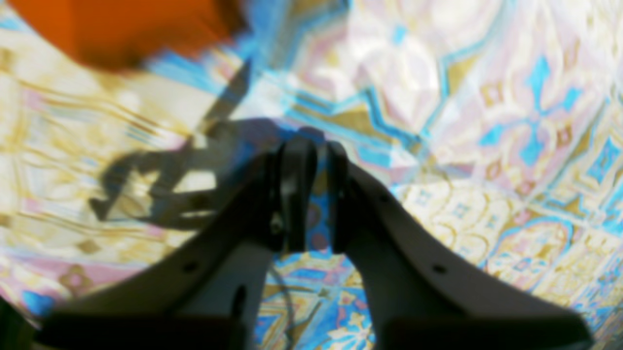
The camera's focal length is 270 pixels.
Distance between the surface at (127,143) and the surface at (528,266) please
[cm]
27.7 cm
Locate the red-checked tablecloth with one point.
I don't see any red-checked tablecloth in this image.
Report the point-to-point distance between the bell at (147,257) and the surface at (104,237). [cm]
I can't answer that: there isn't a bell in the photo.
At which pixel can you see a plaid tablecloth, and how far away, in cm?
I can't tell, because I don't see any plaid tablecloth.
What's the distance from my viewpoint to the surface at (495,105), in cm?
12.8 cm
